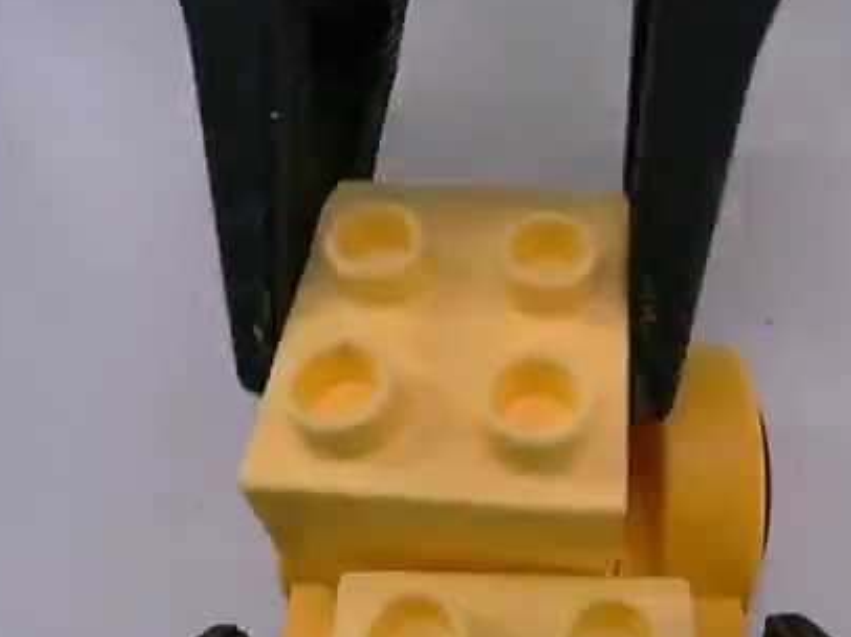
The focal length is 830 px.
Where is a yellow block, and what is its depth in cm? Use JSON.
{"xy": [443, 430], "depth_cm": 7.2}
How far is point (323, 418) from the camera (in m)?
0.070
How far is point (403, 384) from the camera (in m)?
0.074
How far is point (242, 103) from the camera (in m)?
0.075
